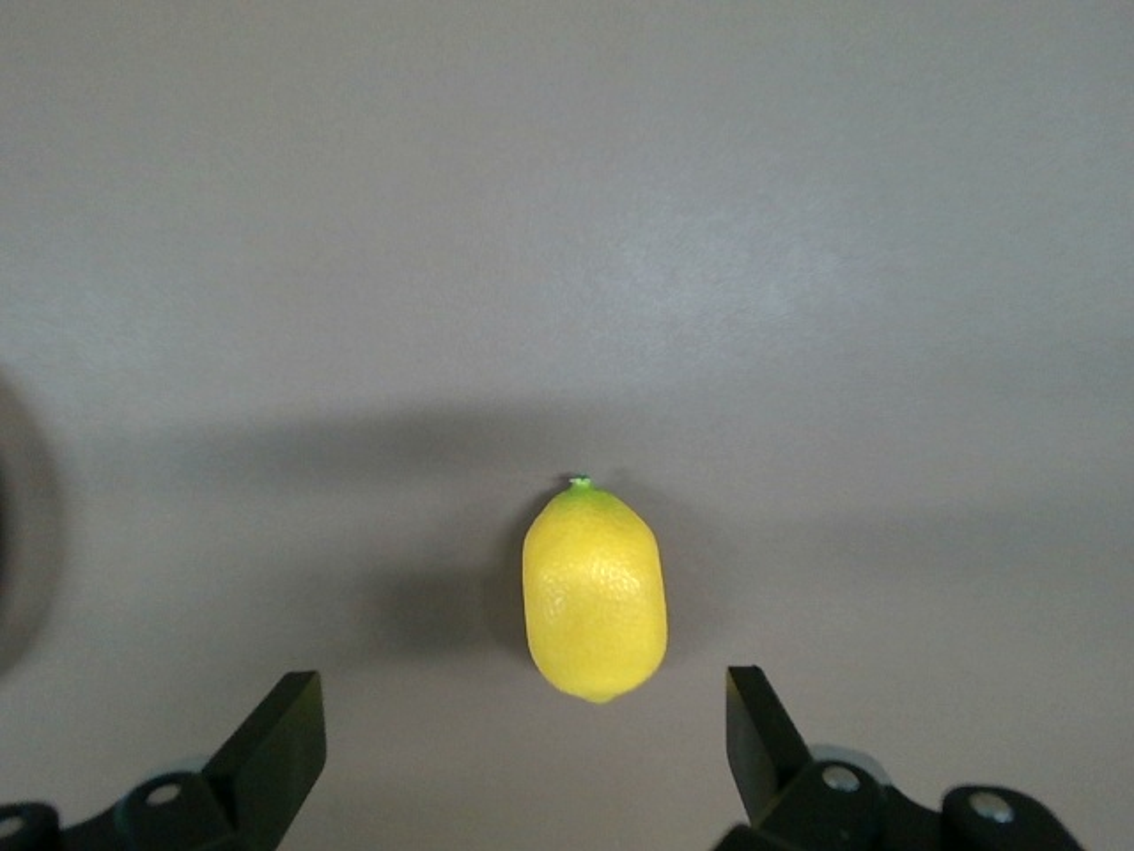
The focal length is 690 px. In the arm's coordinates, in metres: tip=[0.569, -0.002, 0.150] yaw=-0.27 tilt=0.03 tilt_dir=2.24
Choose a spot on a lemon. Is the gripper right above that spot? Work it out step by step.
Lemon: at (592, 562)
Spot straight below the gripper: (545, 562)
Offset right in the picture ~ 0.017 m
Offset up in the picture ~ 0.001 m
Picture right, in the arm's axes = (cos(yaw), sin(yaw)) = (cos(-0.27), sin(-0.27)) = (0.964, -0.267)
Picture up, in the arm's axes = (-sin(yaw), cos(yaw)) = (0.267, 0.964)
Move = offset right * picture right + offset up * picture up = 0.017 * (0.964, -0.267) + 0.001 * (0.267, 0.964) = (0.017, -0.004) m
Target = tip + move = (0.569, -0.002) + (0.017, -0.004) = (0.586, -0.006) m
Length of the move = sqrt(0.017**2 + (-0.004)**2) = 0.017 m
Lined up (within 0.02 m)? 0.017 < 0.02, so yes
